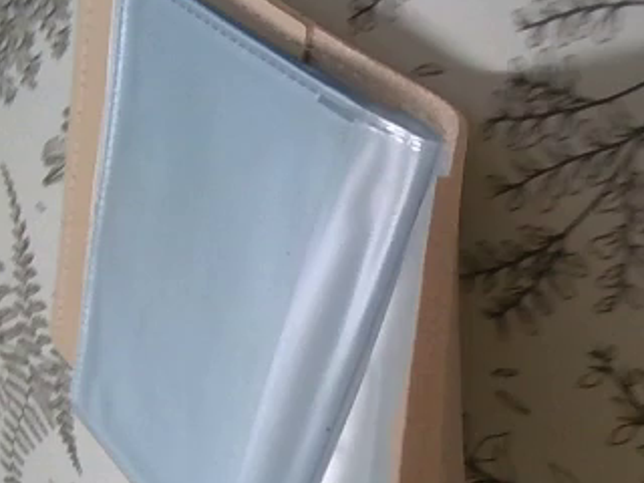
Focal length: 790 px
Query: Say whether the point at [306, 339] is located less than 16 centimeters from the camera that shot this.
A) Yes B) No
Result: A
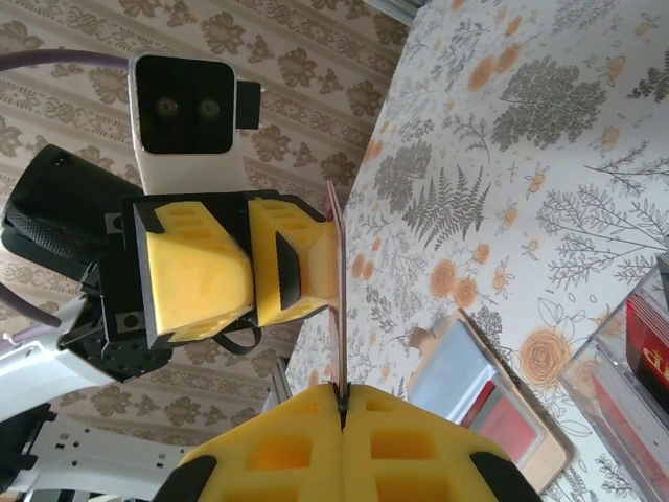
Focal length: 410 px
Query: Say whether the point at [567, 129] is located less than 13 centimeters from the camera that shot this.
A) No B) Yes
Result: A
